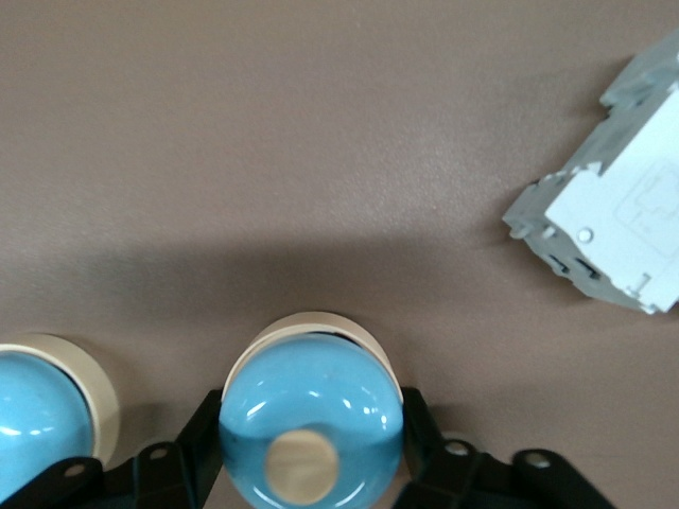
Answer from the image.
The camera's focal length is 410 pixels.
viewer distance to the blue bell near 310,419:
0.12 m
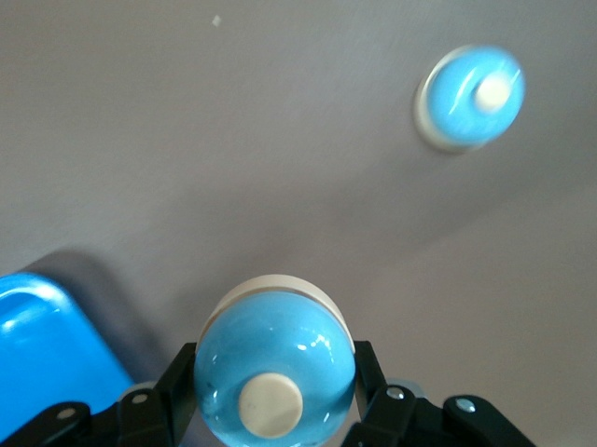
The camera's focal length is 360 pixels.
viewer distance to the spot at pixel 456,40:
0.24 m
